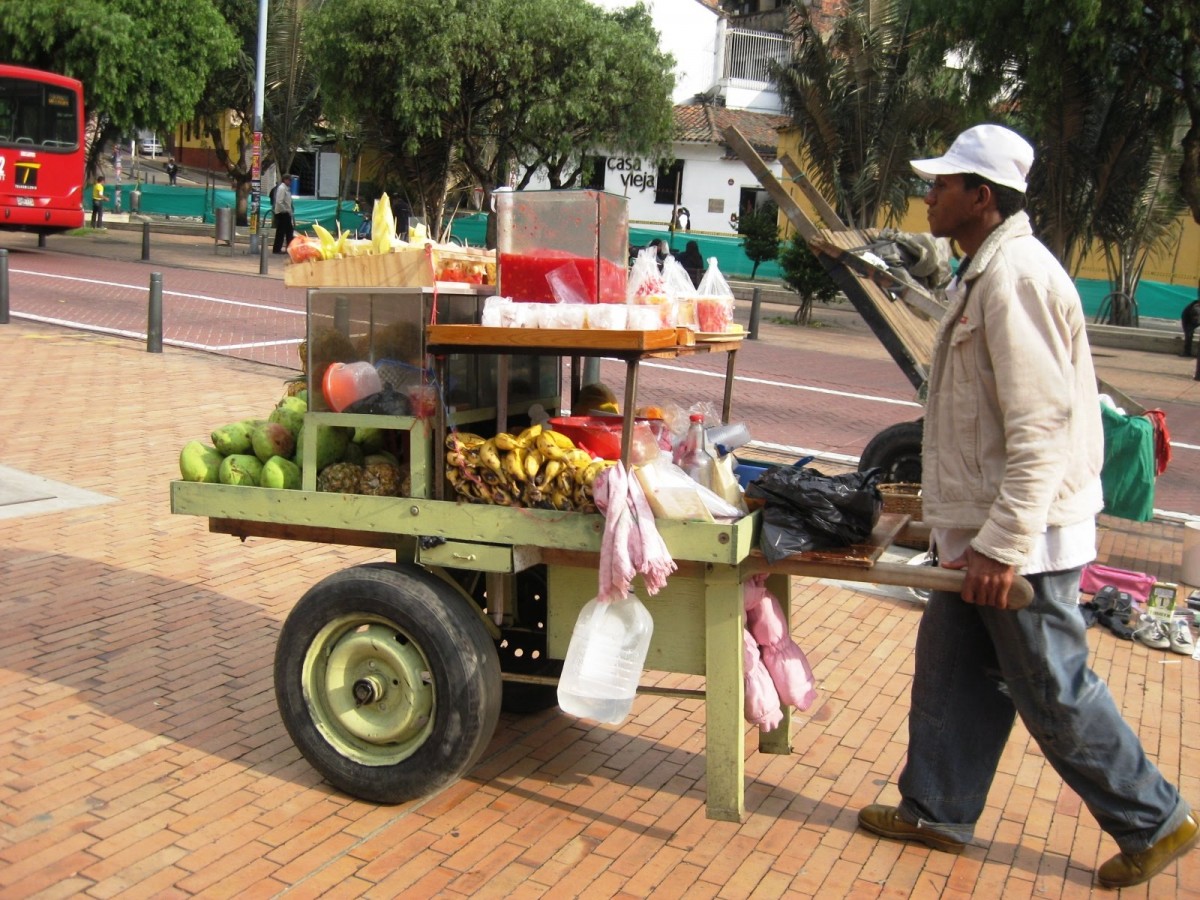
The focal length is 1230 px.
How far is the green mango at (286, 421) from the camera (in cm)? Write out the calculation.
Endpoints: (268, 420), (302, 420)
Actual span ≈ 11.8 cm
Apparent span = 302 − 268 = 34 px
Distance from the camera = focal length × actual span ÷ apparent span = 1230 × 11.8 ÷ 34 = 426.9 cm
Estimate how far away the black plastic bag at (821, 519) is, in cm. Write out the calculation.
Endpoints: (748, 497), (881, 497)
Actual span ≈ 37.8 cm
Apparent span = 881 − 748 = 133 px
Distance from the camera = focal length × actual span ÷ apparent span = 1230 × 37.8 ÷ 133 = 349.6 cm
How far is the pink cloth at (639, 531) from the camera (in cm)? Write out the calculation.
Endpoints: (618, 462), (625, 598)
Actual span ≈ 37.8 cm
Apparent span = √((625 − 618)² + (598 − 462)²) = 136 px
Distance from the camera = focal length × actual span ÷ apparent span = 1230 × 37.8 ÷ 136 = 341.9 cm
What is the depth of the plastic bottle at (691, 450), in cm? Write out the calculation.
Endpoints: (696, 412), (709, 488)
Actual span ≈ 24.2 cm
Apparent span = √((709 − 696)² + (488 − 412)²) = 77 px
Distance from the camera = focal length × actual span ÷ apparent span = 1230 × 24.2 ÷ 77 = 386.6 cm
